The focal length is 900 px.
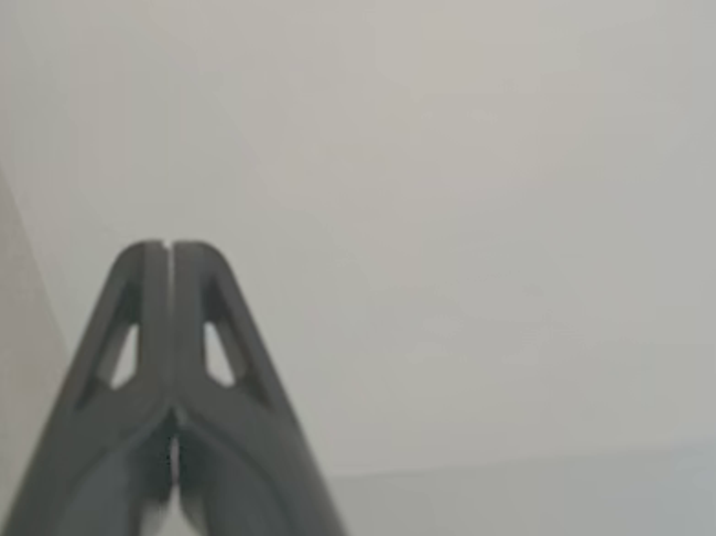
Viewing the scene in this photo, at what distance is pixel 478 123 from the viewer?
65.0 cm

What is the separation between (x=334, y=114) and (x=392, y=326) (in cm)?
21.6

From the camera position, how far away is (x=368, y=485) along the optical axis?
926 mm

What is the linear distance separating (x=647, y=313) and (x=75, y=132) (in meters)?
0.473

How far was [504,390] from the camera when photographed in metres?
0.842

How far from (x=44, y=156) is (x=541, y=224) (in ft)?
1.249

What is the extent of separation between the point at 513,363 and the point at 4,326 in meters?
0.509

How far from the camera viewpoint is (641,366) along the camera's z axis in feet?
2.695

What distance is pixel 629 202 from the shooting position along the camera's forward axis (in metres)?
0.700

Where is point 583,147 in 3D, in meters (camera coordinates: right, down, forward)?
(0.156, -0.087, 0.665)

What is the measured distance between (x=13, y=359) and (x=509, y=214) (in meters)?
0.414

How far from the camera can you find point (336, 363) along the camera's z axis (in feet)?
2.667

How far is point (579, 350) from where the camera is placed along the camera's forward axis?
0.807m

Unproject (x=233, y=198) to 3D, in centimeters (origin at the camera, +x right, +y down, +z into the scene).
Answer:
(-9.5, -5.3, 69.3)

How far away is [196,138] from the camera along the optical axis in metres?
0.655

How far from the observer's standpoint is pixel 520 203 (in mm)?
700

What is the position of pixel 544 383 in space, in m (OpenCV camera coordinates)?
(0.155, 0.094, 0.835)
